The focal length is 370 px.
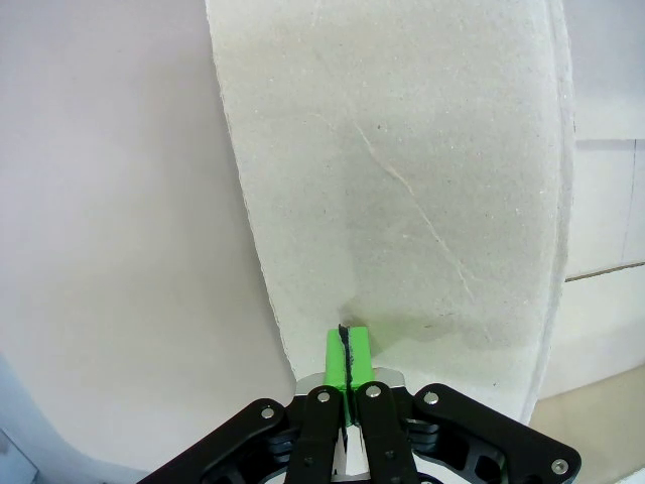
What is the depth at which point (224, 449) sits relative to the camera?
8.0cm

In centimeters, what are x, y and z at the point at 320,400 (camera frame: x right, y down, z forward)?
(0.0, 4.5, 10.0)

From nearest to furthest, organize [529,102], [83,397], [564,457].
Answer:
[564,457]
[529,102]
[83,397]

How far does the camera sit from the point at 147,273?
227mm

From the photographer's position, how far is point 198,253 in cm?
21.8

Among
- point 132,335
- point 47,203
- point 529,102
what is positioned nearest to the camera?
point 529,102

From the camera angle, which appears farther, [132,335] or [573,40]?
[132,335]

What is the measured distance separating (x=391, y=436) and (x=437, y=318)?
7.0 cm

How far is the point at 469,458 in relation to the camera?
8.2cm

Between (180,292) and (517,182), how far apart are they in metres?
0.208

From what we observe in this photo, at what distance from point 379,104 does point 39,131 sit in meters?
0.227

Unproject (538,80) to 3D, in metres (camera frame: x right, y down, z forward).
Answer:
(0.070, -0.053, 0.093)

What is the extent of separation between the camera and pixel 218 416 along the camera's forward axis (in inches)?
11.23

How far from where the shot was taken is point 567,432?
22.0 cm

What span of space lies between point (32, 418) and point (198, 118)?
18.80 inches

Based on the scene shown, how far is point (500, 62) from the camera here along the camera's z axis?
3.73 inches

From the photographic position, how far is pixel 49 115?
0.601ft

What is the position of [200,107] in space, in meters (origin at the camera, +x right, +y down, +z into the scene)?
(-0.065, -0.076, 0.181)

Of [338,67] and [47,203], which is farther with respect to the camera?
[47,203]

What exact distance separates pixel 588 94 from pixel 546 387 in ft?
0.754

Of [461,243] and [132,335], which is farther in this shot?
[132,335]

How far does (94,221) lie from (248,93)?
16.2cm

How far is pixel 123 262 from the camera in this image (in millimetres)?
225
